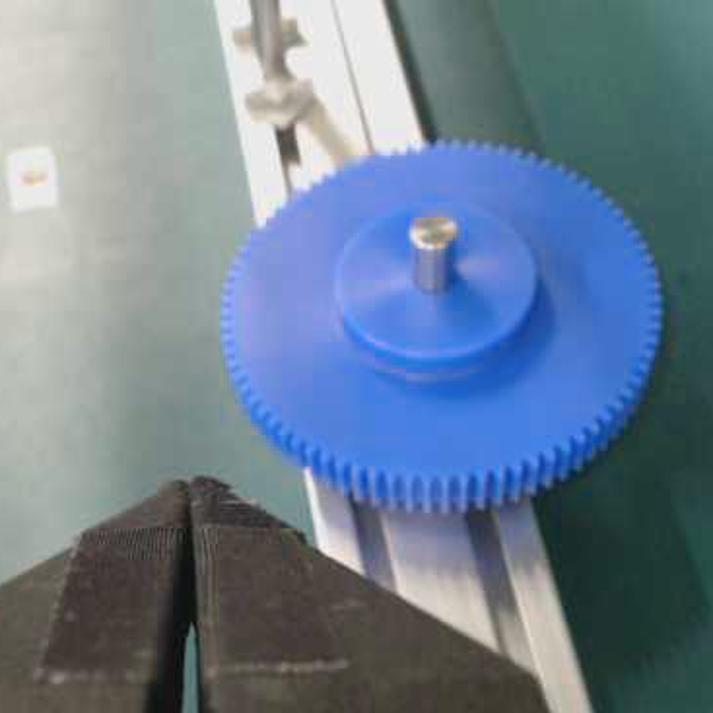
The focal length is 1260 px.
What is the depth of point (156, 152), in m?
0.463
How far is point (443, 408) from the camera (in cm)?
32.9
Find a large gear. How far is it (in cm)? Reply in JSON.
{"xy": [463, 397], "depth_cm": 32.9}
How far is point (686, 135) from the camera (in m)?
0.426
